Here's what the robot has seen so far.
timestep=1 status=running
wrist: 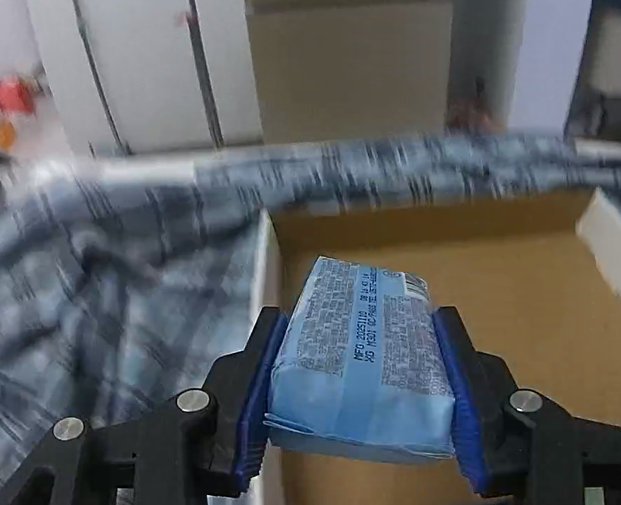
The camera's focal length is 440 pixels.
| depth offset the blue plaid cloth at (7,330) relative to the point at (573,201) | -3.8 centimetres. |
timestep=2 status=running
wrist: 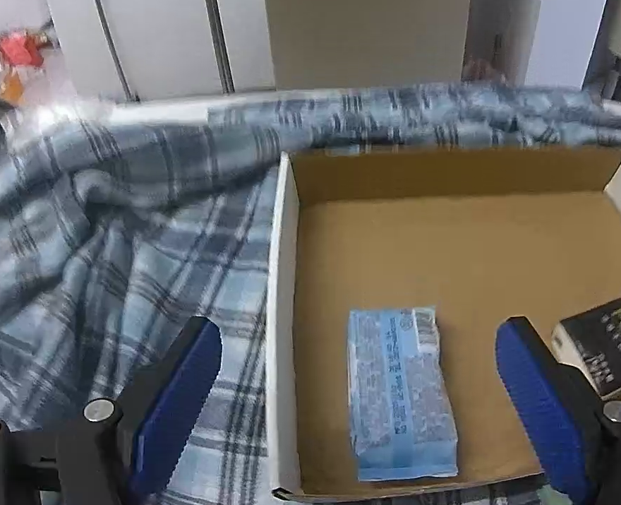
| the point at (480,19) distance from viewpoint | 130.4 centimetres. |
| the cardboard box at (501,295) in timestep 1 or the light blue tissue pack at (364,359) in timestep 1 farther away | The cardboard box. |
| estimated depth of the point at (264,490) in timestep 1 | 15.5 centimetres. |
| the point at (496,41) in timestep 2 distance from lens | 128.6 centimetres. |
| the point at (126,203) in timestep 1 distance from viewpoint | 28.7 centimetres. |
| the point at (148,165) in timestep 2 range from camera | 27.4 centimetres. |
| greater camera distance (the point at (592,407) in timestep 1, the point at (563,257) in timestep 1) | The point at (563,257) in timestep 1. |
